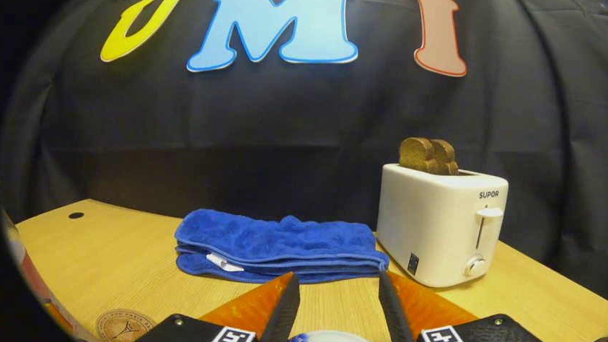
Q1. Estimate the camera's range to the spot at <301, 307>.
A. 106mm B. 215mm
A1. B

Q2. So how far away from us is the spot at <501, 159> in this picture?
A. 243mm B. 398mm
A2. B

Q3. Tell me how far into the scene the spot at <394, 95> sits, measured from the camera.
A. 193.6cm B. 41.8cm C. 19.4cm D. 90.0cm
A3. B

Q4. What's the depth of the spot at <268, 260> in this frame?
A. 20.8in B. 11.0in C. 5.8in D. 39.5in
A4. B

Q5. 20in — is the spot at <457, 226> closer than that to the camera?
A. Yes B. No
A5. A

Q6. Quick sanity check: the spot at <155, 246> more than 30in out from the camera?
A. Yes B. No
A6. B

